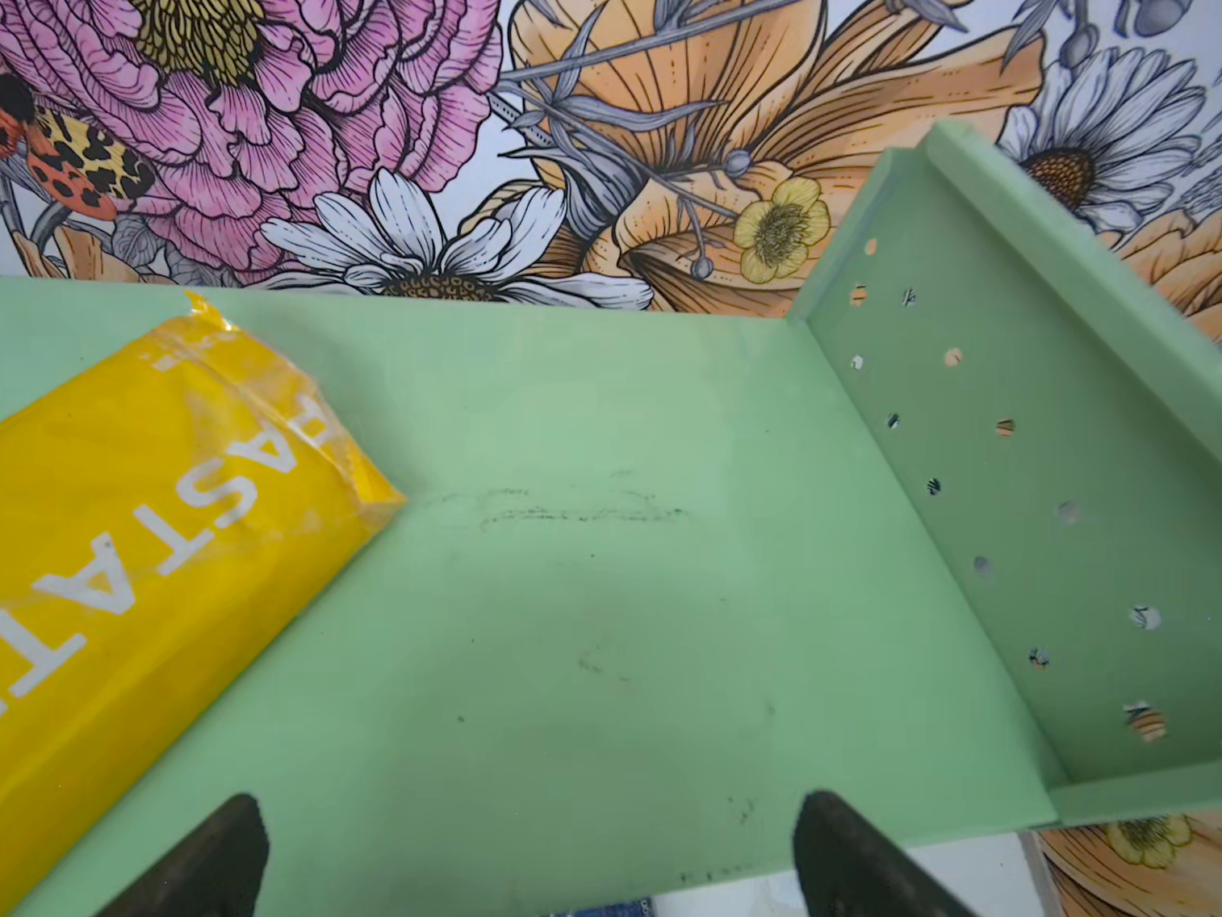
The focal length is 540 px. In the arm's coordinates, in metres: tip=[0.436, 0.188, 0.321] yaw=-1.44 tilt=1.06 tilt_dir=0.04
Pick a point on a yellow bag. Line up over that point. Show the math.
Yellow bag: at (22, 588)
Going straight down, the gripper lands at: (501, 842)
Gap right in the picture ≈ -0.104 m
Gap up in the picture ≈ 0.042 m
Picture right, in the arm's axes = (cos(yaw), sin(yaw)) = (cos(-1.44), sin(-1.44)) = (0.130, -0.991)
Picture up, in the arm's axes = (-sin(yaw), cos(yaw)) = (0.991, 0.130)
Move = gap right × picture right + gap up × picture up = -0.104 × (0.130, -0.991) + 0.042 × (0.991, 0.130) = (0.028, 0.109) m
Target = tip + move = (0.436, 0.188) + (0.028, 0.109) = (0.464, 0.297) m
Distance to move = √(0.028² + 0.109²) = 0.113 m
Lined up before moving (within 0.02 m)? 0.113 ≥ 0.02, so no
